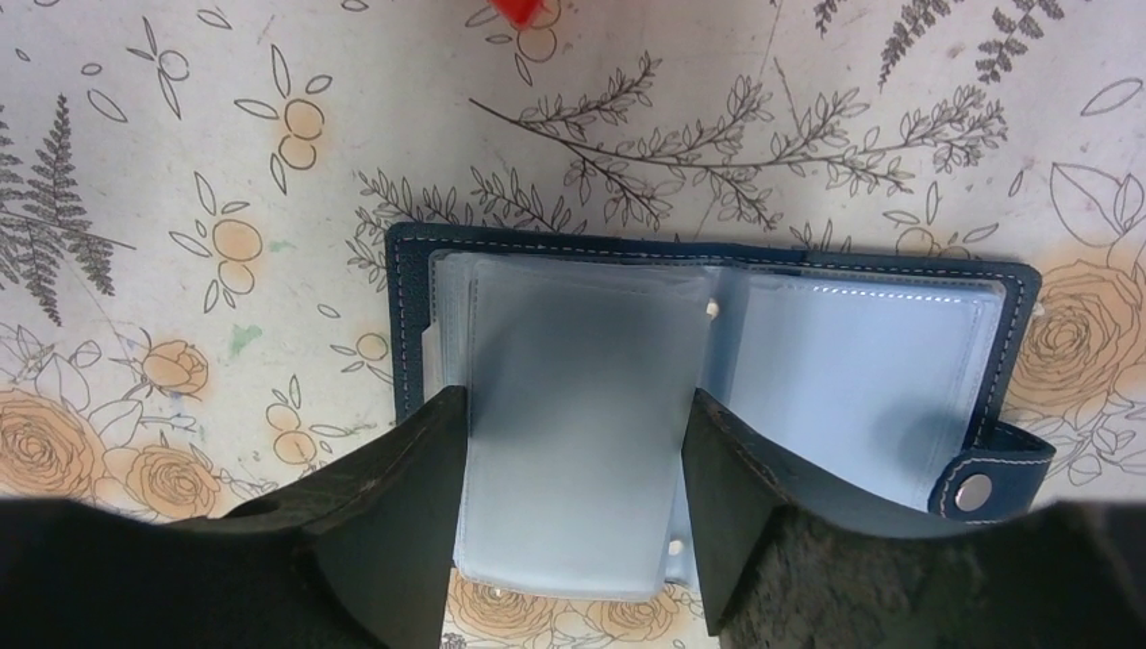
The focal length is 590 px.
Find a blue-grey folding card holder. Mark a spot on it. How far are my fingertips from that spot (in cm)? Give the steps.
Where the fingertips would meet: pixel (575, 403), depth ≈ 14.9 cm
Blue-grey folding card holder: pixel (853, 348), depth ≈ 14.4 cm
Ahead = object depth − fingertip depth = 14.4 − 14.9 = -0.5 cm
Right of the fingertips ≈ 6.9 cm
Down from the fingertips ≈ -1.4 cm
Distance = √(ahead² + right² + down²) = √((-0.5)² + 6.9² + (-1.4)²) = 7.1 cm
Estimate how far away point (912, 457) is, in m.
0.15
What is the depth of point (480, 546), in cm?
15.7
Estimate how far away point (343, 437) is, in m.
0.17
